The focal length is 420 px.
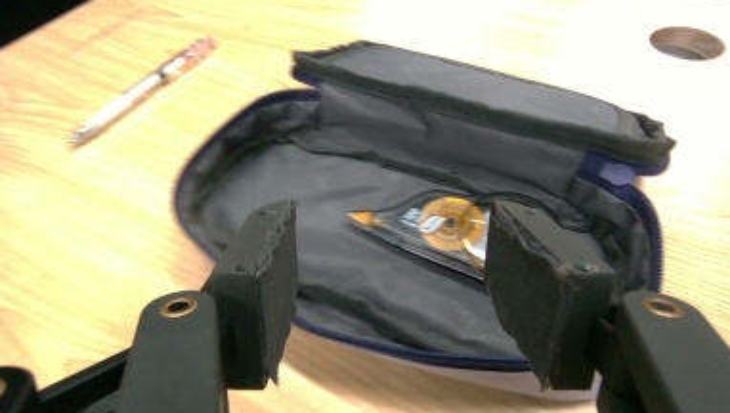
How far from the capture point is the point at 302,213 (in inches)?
8.89

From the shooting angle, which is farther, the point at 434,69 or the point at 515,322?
the point at 434,69

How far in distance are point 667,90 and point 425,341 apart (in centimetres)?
25.0

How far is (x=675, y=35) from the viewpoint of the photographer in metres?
0.335

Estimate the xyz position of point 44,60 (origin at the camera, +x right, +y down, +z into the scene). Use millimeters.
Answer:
(-290, -133, 368)

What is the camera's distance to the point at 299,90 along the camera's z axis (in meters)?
0.251

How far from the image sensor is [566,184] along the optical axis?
20.5 centimetres

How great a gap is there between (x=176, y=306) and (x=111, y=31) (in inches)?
16.94

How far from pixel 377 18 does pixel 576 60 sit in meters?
0.169

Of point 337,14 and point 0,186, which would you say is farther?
point 337,14

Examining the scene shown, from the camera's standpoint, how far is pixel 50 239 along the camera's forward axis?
23.8 cm

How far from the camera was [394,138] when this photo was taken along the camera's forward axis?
24.2cm

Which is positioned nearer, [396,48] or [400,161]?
[400,161]

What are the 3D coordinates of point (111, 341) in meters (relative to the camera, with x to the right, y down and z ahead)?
(-0.122, 0.065, 0.196)

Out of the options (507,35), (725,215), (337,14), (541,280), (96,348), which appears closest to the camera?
(541,280)

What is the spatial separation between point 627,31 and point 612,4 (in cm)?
4.3

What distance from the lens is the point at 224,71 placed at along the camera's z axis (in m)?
0.334

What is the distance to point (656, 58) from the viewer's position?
1.004 feet

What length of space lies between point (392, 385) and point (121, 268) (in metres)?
0.157

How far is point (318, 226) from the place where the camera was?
0.219 metres

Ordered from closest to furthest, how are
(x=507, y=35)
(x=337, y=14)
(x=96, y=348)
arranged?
(x=96, y=348)
(x=507, y=35)
(x=337, y=14)

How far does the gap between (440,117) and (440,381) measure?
0.130 metres

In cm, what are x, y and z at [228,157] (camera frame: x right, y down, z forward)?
(-7.8, -2.8, 23.6)
